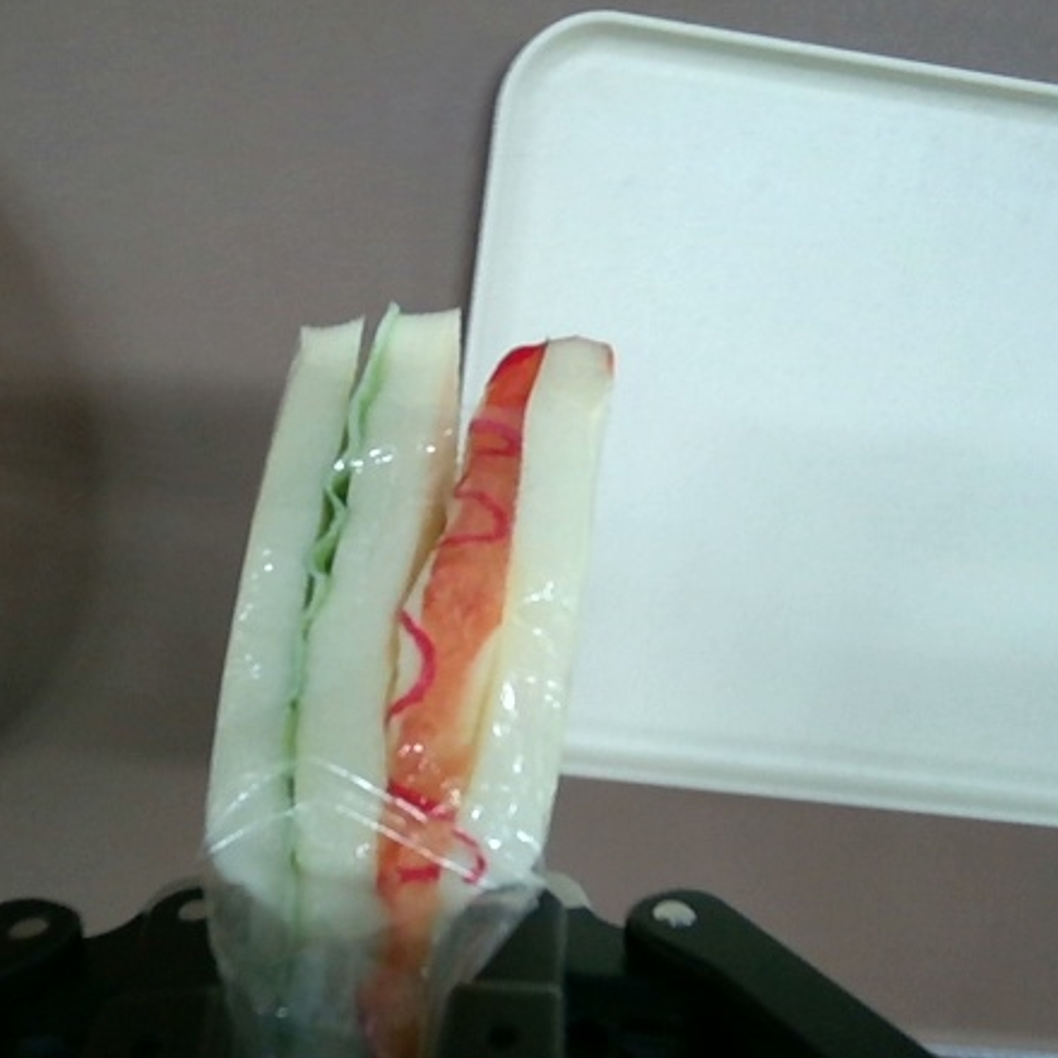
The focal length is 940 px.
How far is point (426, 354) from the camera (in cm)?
15.5
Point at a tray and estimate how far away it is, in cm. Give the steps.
Position in the image: (929, 532)
Opposite edges: (841, 801), (920, 65)
Size in pixels = sqrt((920 - 841)**2 + (801 - 65)**2) = 740 px
True size ~ 27.4 cm
Depth = focal length * true size / size in pixels = 940 * 27.4 / 740 = 34.8 cm
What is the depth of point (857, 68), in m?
0.31
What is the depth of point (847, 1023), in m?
0.09
